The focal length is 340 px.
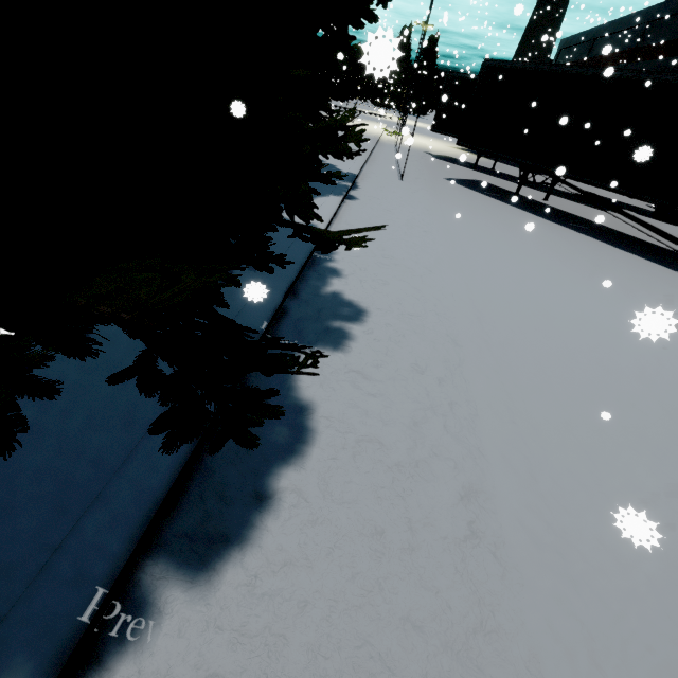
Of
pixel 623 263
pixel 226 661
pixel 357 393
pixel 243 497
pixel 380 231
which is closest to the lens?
pixel 226 661

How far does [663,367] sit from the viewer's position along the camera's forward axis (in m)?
5.07

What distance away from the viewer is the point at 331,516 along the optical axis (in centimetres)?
238

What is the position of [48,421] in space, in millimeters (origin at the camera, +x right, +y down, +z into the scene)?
(-2093, 591, 2439)

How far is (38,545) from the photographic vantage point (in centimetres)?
186

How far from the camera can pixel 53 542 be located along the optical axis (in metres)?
1.88

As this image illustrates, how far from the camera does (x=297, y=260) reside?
17.0ft

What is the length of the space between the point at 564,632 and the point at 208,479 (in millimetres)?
2555

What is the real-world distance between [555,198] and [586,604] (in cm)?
1801

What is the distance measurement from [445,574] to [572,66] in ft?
47.5

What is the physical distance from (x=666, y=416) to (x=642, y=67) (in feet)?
118

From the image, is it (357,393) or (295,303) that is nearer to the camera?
(357,393)

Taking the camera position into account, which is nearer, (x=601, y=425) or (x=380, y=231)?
(x=601, y=425)

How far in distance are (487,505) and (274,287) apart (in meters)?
3.33

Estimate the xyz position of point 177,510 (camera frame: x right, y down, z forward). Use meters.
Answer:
(-1.08, 1.14, 2.26)

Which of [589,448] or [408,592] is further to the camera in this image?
[589,448]

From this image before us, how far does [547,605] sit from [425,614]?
94 cm

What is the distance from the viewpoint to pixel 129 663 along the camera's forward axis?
1.65 m

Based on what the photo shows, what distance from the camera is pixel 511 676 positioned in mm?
1883

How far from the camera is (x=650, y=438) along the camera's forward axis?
376cm

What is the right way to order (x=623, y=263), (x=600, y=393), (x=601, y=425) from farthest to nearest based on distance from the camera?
(x=623, y=263)
(x=600, y=393)
(x=601, y=425)

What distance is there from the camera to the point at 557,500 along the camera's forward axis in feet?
9.61

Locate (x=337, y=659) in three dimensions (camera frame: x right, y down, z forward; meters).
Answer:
(-0.01, 1.69, 1.79)
